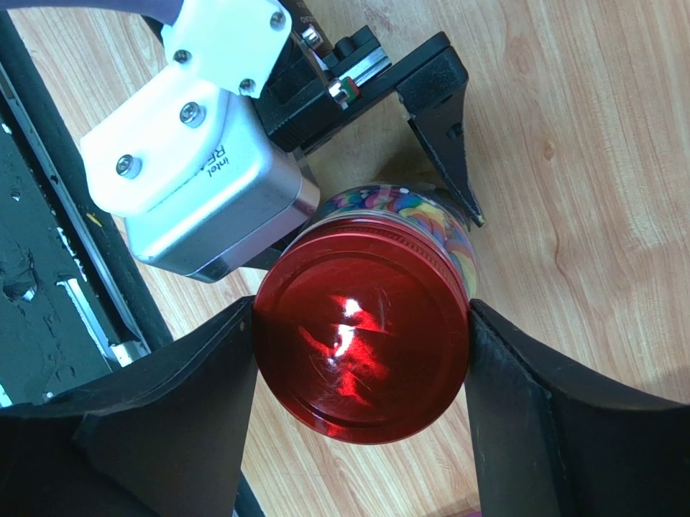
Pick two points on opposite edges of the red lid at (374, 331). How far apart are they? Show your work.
Real size ≈ 6.0 cm
Edges: (254, 331), (468, 331)
Apparent size = 468 - 254 = 214 px
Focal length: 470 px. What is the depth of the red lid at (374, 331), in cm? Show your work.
Distance from the camera = focal length * real size / apparent size = 470 * 6.0 / 214 = 13.2 cm
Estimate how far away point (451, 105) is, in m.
0.166
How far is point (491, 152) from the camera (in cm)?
24.5
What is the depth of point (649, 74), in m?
0.222
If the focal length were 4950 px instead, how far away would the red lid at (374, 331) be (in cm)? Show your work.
Distance from the camera = focal length * real size / apparent size = 4950 * 6.0 / 214 = 138.8 cm
